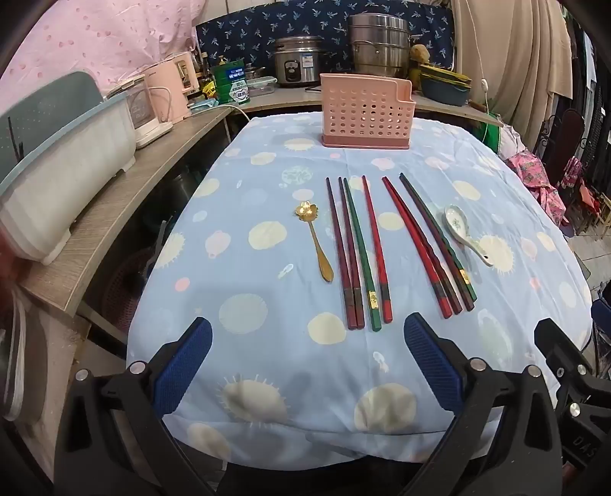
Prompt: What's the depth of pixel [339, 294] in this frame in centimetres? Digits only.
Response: 22.0

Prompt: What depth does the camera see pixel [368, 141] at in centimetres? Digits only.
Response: 41.8

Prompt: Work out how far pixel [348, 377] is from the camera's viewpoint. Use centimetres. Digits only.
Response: 16.5

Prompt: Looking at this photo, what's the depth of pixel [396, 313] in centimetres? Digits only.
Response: 20.1

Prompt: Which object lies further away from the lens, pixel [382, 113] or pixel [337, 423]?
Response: pixel [382, 113]

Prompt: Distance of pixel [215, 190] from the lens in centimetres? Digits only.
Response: 35.5

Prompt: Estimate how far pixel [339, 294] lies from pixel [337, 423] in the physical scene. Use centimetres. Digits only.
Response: 12.0

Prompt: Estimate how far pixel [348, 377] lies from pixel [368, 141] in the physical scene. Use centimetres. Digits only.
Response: 41.2

